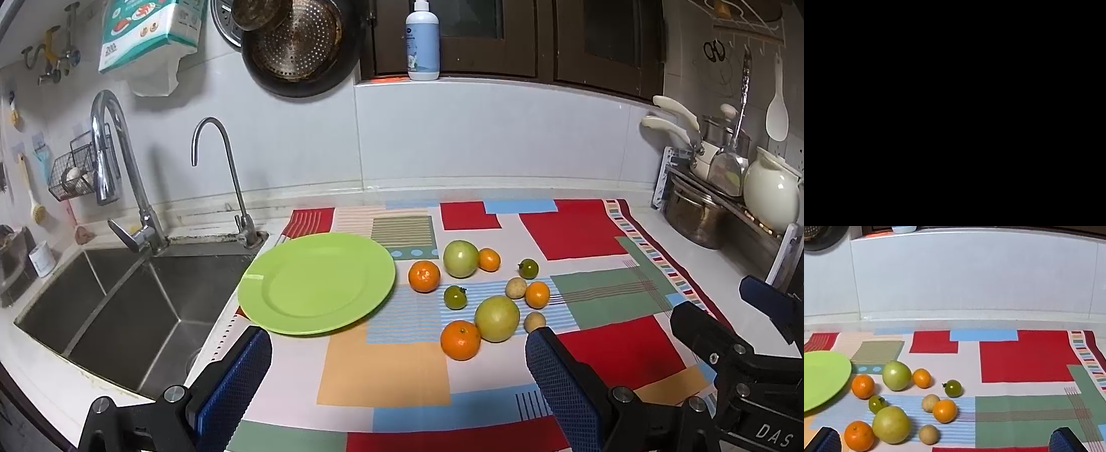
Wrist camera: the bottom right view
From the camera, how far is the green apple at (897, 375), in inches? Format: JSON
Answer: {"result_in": 16.2}
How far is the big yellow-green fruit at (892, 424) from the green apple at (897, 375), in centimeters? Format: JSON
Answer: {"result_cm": 11.7}
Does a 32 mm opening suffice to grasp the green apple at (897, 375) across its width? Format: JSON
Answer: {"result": false}
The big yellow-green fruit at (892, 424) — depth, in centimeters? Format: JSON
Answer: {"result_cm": 30.8}
